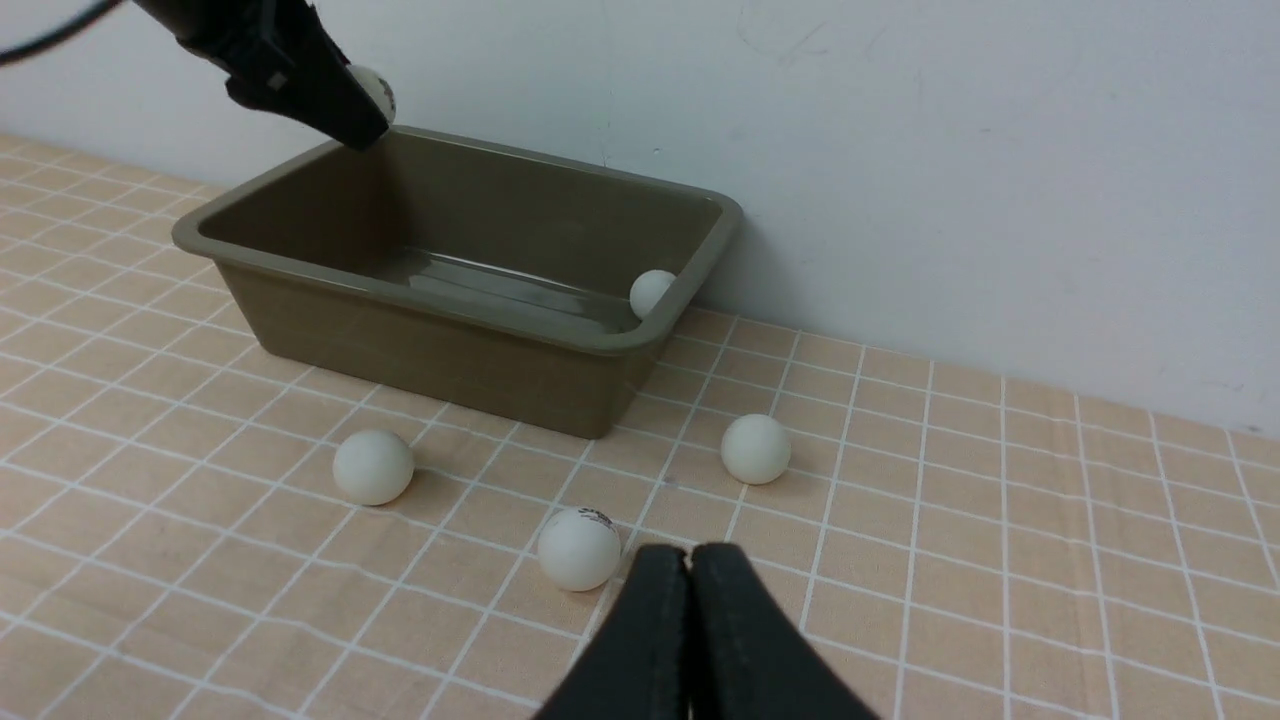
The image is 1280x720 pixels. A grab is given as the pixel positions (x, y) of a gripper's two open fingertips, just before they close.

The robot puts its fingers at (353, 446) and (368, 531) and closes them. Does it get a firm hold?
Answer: Yes

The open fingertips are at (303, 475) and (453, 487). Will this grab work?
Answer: Yes

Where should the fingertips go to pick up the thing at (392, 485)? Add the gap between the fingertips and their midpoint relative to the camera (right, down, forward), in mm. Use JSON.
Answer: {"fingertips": [[316, 493], [434, 476]], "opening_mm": 60, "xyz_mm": [-152, 58, 487]}

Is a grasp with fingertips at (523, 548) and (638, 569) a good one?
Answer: Yes

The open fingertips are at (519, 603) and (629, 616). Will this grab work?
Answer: No

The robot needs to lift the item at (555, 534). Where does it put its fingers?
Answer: [[524, 567], [630, 572]]

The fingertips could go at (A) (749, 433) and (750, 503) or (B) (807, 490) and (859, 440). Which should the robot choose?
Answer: A

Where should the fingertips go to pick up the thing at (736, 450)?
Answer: [[743, 508], [795, 444]]

